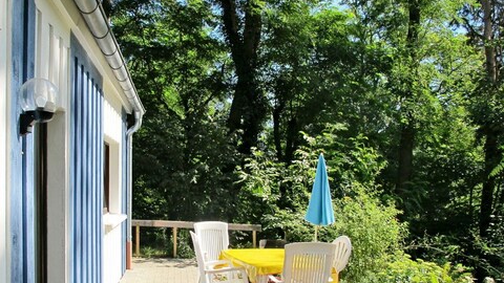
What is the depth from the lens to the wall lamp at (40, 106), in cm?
266.4
